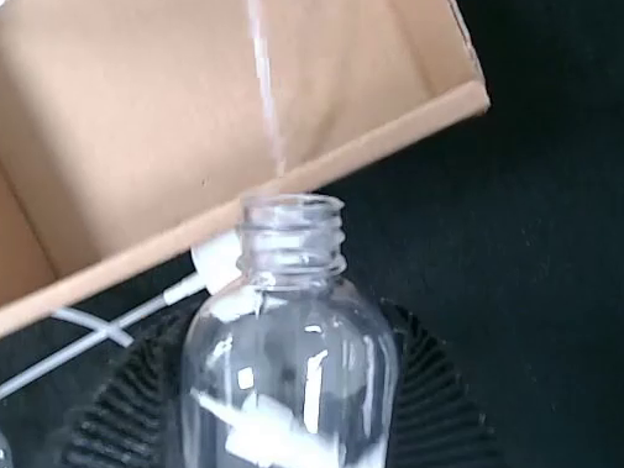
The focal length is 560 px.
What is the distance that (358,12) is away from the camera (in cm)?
18.6

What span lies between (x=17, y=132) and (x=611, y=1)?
0.205 metres

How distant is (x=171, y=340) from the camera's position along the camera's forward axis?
0.115 m

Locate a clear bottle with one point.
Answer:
(290, 317)

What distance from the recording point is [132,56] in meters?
0.194

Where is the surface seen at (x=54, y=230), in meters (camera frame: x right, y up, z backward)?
(-0.094, 0.001, -0.203)

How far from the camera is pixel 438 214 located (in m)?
0.198

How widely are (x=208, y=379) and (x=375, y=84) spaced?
0.394ft

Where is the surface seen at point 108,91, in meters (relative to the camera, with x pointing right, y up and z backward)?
(-0.071, 0.050, -0.196)

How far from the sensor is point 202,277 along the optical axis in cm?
19.6

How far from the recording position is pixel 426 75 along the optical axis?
0.600 feet

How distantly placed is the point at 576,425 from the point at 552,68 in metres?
0.124

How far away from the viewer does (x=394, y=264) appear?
0.202m

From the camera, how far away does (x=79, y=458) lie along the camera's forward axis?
0.084 meters
